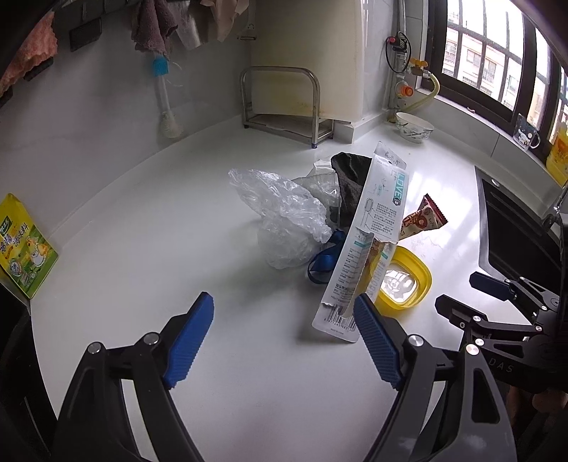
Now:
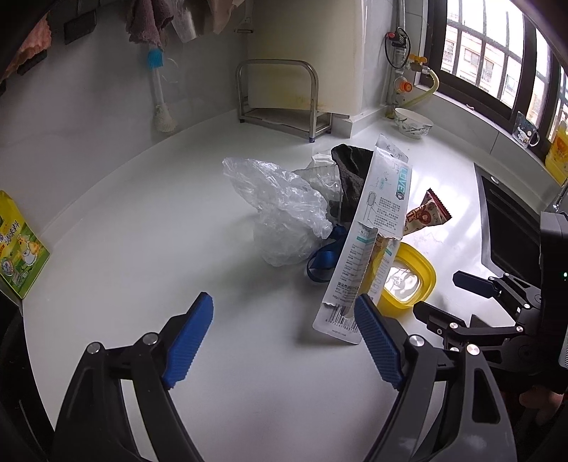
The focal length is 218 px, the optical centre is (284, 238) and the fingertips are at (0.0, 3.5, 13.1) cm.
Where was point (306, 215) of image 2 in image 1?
[306, 222]
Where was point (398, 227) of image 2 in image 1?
[394, 231]
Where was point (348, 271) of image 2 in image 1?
[345, 274]
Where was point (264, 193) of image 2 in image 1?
[267, 201]
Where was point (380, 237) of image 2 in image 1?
[376, 242]
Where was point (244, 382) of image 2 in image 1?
[246, 377]
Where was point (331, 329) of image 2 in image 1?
[330, 328]
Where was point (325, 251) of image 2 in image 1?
[324, 255]
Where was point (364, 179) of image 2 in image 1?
[362, 186]
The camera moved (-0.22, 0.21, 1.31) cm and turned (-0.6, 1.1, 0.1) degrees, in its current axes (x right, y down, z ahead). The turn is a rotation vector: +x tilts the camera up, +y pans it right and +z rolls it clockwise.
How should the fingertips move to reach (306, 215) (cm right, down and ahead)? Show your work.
Same point in image 1: (306, 222)
Lens distortion: small
Without the rotation = (306, 222) rotated by (0.6, -1.1, -0.1) degrees = (302, 220)
Shift in y = 220 - 215 = 5 px, too small to triangulate
Depth ≈ 17.3 cm
Right of the camera = (x - centre x) · depth / focal length = (306 - 284) · 17.3 / 218 = 1.7 cm
Down from the camera = (y - centre y) · depth / focal length = (215 - 238) · 17.3 / 218 = -1.8 cm
Offset = (right, down, depth) - fingertips = (1.7, -1.8, 17.3) - (0.0, 3.5, 13.1) = (1.7, -5.3, 4.2) cm
Between the fingers? no
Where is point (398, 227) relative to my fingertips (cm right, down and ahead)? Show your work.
Same point in image 1: (394, 231)
Lens distortion: too large to triangulate
Depth ≈ 19.1 cm
Right of the camera ≈ 11.2 cm
Down from the camera ≈ -1.1 cm
Offset = (right, down, depth) - fingertips = (11.2, -1.1, 19.1) - (0.0, 3.5, 13.1) = (11.2, -4.6, 6.0) cm
Between the fingers? no
